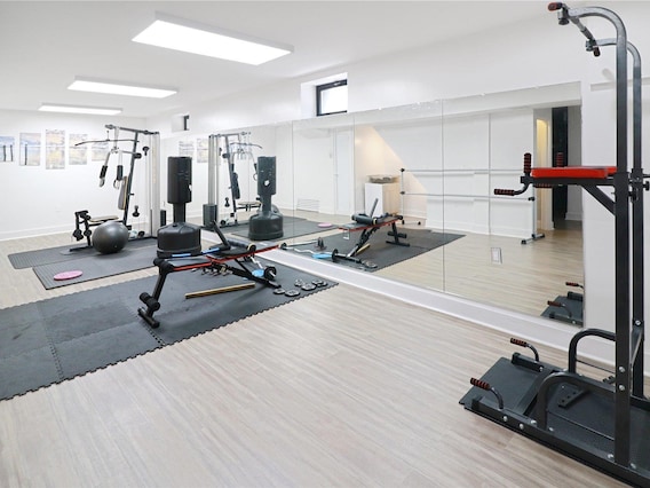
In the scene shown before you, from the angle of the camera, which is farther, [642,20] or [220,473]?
[642,20]

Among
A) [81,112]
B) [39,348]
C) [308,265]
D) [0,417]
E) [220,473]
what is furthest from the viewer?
[81,112]

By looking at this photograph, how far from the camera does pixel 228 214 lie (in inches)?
275

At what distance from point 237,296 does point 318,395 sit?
2.01 m

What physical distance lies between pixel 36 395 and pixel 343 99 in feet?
13.6

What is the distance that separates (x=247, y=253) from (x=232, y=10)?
2.29 meters

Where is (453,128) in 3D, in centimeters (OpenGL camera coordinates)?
(116, 103, -352)

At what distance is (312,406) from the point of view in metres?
2.14

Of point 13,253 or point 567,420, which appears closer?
point 567,420

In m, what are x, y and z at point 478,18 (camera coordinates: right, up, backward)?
(1.15, 1.69, -2.94)

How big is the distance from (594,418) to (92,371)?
114 inches

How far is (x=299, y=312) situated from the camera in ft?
11.6

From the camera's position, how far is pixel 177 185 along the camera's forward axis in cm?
470

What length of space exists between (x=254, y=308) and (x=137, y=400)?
1.49 metres

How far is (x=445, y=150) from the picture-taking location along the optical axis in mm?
3653

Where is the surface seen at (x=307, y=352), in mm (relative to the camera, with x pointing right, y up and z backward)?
(-124, -759, -2769)

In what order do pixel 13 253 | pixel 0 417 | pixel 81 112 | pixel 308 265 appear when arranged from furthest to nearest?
pixel 81 112, pixel 13 253, pixel 308 265, pixel 0 417

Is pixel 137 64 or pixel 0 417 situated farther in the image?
pixel 137 64

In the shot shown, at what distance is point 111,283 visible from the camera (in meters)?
4.52

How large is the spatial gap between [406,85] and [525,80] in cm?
110

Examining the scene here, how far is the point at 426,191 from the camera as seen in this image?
3.92m

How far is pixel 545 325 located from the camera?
2.82m

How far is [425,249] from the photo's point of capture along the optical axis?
13.5ft
